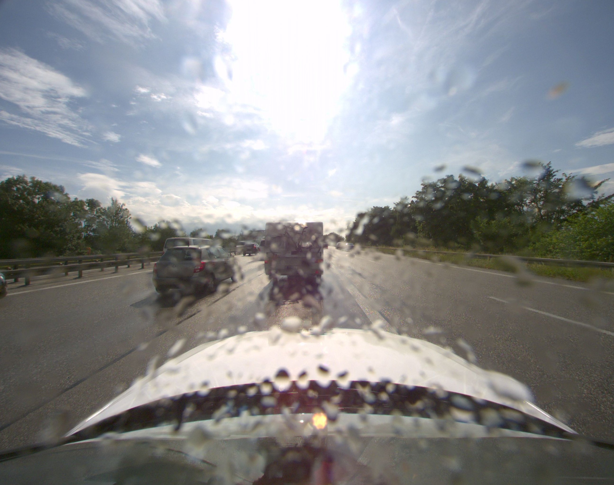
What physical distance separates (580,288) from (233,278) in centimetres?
1179

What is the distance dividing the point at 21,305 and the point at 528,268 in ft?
61.6

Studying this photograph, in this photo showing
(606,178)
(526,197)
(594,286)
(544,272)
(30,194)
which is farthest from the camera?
(30,194)

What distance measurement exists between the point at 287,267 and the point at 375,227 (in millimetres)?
45160

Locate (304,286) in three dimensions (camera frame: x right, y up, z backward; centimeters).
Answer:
(-22, -160, -818)

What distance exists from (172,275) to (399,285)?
719cm

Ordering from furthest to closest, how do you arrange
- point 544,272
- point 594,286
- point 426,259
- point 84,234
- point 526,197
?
point 84,234 → point 526,197 → point 426,259 → point 544,272 → point 594,286

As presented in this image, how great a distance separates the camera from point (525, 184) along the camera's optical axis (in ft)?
76.4

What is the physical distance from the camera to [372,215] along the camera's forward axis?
1834 inches

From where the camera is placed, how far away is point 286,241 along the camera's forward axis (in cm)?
799

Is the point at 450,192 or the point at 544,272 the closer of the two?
the point at 544,272

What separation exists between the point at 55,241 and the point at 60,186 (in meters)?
12.6

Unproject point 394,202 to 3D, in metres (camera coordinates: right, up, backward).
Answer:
(15.47, 7.07, -42.99)

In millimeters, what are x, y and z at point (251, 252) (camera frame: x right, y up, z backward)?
(-7528, -1367, -28994)

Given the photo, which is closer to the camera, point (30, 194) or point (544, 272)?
point (544, 272)

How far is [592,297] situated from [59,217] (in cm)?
4841

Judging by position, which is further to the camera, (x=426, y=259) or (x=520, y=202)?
(x=520, y=202)

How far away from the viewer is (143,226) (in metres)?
65.0

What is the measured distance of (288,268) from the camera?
837cm

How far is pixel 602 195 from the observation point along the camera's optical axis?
23491 mm

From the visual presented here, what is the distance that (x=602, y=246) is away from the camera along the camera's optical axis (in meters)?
10.2

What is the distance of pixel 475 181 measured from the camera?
24.2 metres

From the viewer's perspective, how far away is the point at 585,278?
865 centimetres
